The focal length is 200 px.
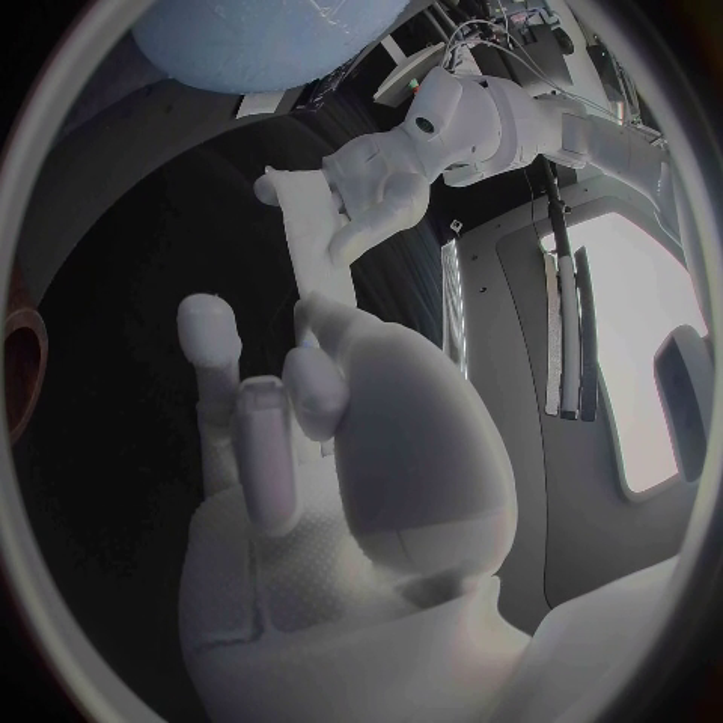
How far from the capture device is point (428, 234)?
2.18m

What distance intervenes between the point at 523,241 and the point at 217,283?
2635 mm

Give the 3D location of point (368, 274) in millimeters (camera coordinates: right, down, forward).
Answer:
(63, -350, 995)

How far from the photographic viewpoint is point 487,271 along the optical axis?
1832 mm

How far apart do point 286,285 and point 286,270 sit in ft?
0.15

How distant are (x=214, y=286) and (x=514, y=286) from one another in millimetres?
2181

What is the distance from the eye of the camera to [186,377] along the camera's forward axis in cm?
37.3

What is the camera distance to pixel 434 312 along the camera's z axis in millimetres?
1695

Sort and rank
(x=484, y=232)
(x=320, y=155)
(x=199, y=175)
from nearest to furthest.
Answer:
(x=199, y=175), (x=320, y=155), (x=484, y=232)

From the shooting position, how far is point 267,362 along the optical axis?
540 millimetres

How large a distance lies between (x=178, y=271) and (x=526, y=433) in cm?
172.6

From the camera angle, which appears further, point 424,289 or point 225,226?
point 424,289

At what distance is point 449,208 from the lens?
2.31m

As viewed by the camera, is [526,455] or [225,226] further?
[526,455]

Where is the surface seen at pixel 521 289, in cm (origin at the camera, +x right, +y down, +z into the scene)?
(150.9, -51.8, 144.3)

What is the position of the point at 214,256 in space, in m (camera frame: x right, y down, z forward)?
(-0.389, -0.230, 0.452)

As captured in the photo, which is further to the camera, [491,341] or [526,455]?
[491,341]

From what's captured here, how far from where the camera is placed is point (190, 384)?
1.240 feet

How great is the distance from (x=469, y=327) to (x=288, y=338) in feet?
5.52

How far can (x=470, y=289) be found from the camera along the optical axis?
6.243ft

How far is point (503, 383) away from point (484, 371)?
0.19m

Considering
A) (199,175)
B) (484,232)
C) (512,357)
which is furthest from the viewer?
(484,232)

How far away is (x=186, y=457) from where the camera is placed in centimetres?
34.3
